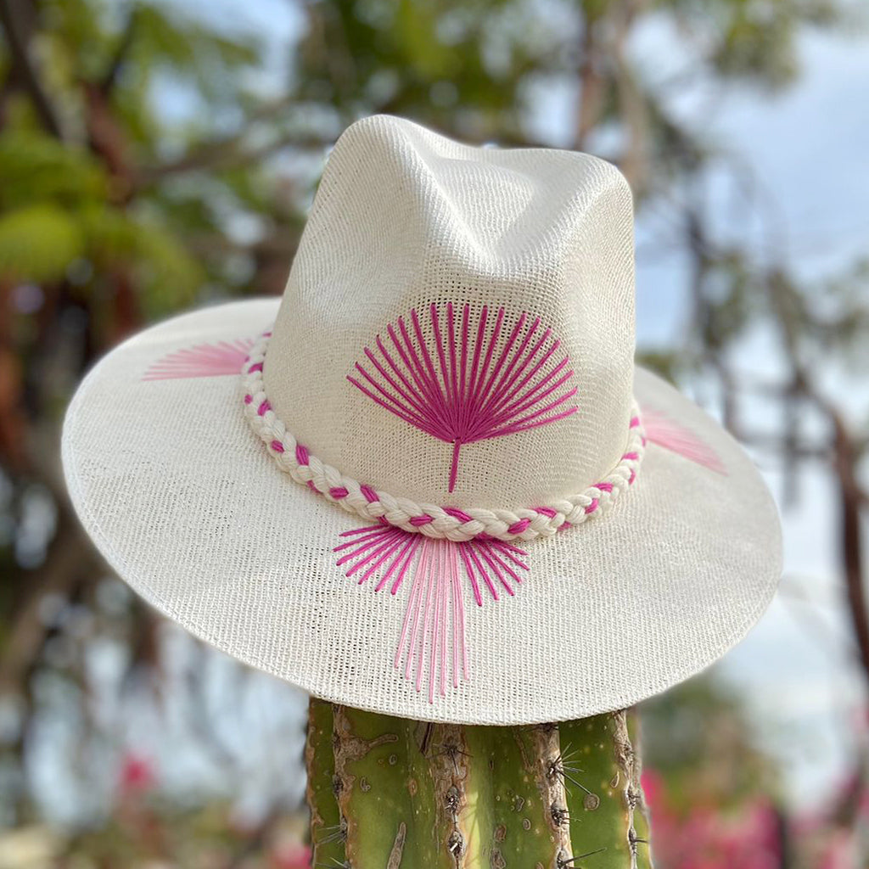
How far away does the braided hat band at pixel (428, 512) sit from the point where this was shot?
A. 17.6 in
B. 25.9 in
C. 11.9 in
B.
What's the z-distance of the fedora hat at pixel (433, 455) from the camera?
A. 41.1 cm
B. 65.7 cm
B.
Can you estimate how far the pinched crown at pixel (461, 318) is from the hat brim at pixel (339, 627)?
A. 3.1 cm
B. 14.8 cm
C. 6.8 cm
B.
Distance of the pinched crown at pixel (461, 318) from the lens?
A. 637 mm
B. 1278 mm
A.
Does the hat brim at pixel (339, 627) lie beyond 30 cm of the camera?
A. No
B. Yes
B.
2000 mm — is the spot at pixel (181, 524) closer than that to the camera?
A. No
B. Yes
B.
